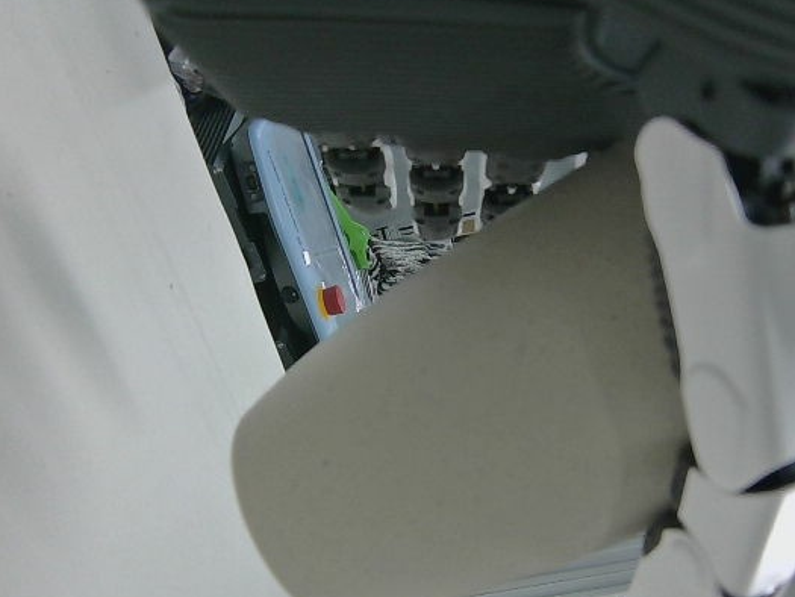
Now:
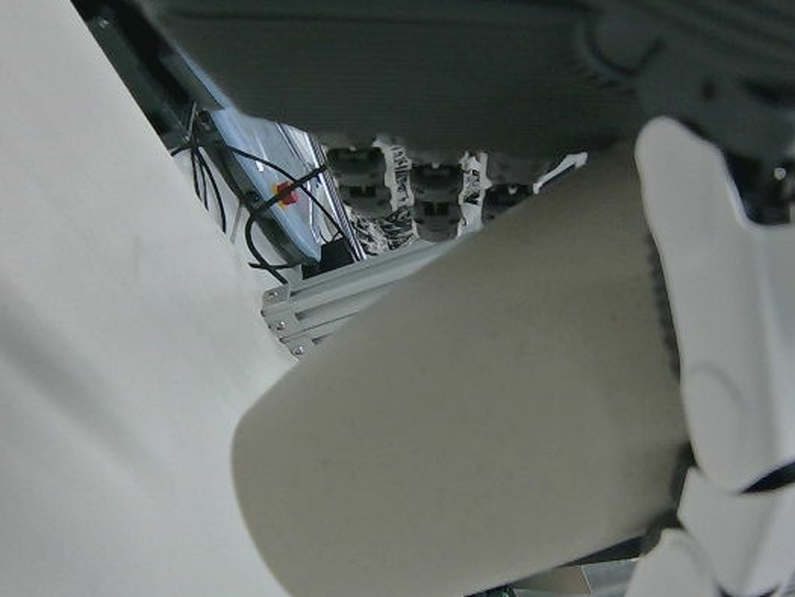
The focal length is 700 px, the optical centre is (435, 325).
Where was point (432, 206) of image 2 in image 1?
on the gripper
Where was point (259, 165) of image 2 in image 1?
hidden
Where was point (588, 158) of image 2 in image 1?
on the gripper
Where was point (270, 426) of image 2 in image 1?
moved
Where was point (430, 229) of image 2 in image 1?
on the gripper
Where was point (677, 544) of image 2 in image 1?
on the gripper
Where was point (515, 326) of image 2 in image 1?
moved
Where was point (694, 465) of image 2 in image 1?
on the gripper
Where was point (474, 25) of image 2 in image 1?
on the gripper
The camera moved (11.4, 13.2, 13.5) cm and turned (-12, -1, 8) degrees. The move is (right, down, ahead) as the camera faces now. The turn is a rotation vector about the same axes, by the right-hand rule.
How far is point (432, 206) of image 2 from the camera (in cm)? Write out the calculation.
In image 1: it moves with the camera, so can't triangulate
Depth by eye ≈ 16.8 cm
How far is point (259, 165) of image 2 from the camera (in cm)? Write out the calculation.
In image 1: hidden, so can't triangulate
Depth by eye ≈ 84.5 cm
